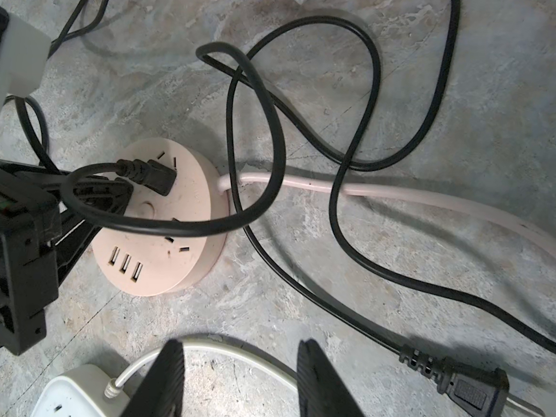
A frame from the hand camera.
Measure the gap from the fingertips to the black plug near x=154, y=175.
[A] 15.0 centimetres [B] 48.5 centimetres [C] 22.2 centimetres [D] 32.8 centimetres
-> A
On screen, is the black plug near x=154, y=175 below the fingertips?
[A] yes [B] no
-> B
